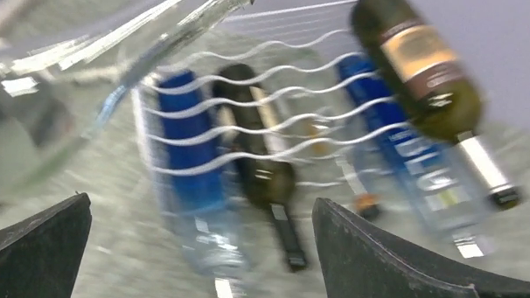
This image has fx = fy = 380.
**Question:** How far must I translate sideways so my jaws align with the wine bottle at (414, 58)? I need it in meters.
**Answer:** right by 0.218 meters

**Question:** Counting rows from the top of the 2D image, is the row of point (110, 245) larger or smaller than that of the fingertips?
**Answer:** larger

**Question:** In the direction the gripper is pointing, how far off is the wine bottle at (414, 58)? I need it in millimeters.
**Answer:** about 257 millimeters

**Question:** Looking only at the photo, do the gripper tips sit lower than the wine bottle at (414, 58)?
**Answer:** yes

